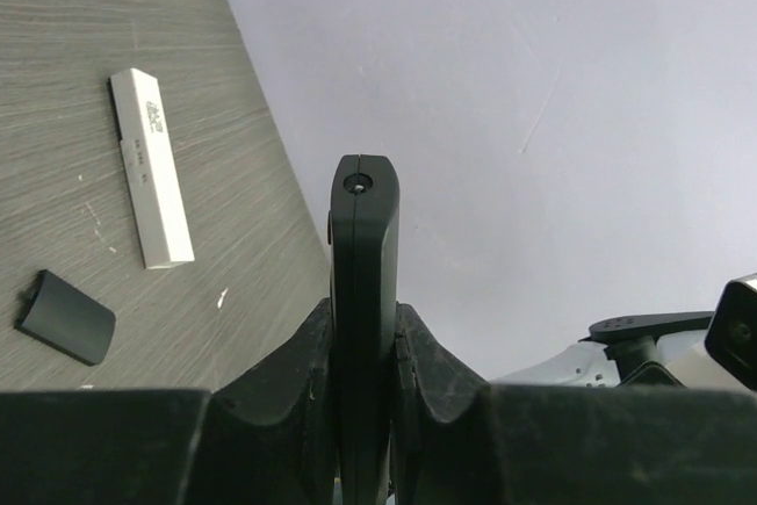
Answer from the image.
(1) Width of the small black back cover at (x=65, y=319) please.
[A] 62 mm [B] 36 mm [C] 21 mm [D] 107 mm
Solution: B
(2) At what distance from the camera does the small black back cover at (x=65, y=319) appear?
[A] 1178 mm [B] 583 mm [C] 143 mm [D] 289 mm
Solution: D
(3) How far does the small black back cover at (x=65, y=319) extend at its longest?
[A] 89 mm [B] 55 mm [C] 241 mm [D] 147 mm
Solution: B
